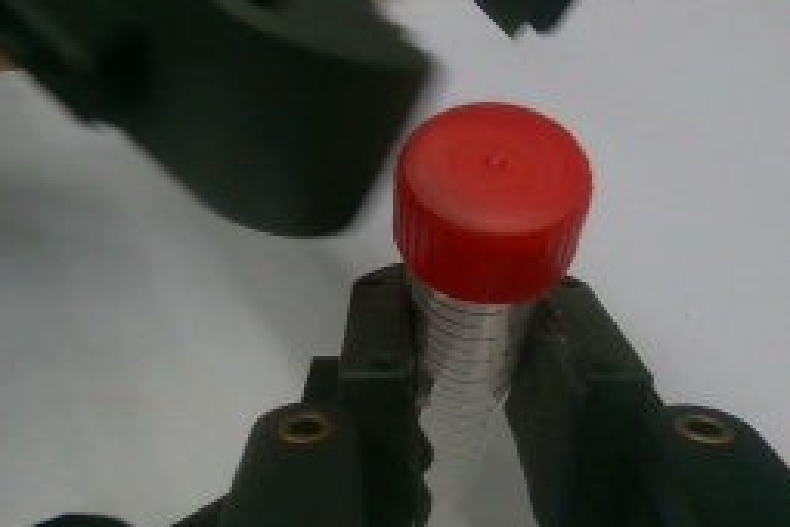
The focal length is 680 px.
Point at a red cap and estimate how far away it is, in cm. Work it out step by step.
Location: (494, 172)
Endpoints: (464, 299), (512, 106)
Size in the image = sqrt((512 - 464)**2 + (299 - 106)**2) = 199 px
Real size ~ 2.0 cm
Depth = focal length * real size / size in the image = 680 * 2.0 / 199 = 6.8 cm
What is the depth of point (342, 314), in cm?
24.1
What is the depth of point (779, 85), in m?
0.316
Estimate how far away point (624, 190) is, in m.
0.276
